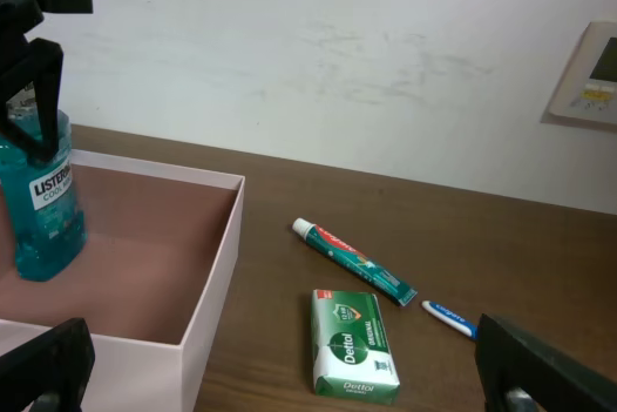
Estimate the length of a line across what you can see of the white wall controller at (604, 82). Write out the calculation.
True size ≈ 13.0 cm
Edges: (600, 122), (612, 23)
Apparent size = √((612 − 600)² + (122 − 23)²) = 100 px
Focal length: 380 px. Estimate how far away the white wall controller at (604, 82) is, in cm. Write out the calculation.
Depth = focal length × true size ÷ apparent size = 380 × 13.0 ÷ 100 = 49.4 cm
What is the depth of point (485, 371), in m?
0.09
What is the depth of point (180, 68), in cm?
58.0
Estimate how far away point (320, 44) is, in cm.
54.1
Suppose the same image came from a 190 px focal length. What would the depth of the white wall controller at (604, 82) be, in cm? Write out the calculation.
Depth = focal length × true size ÷ apparent size = 190 × 13.0 ÷ 100 = 24.7 cm
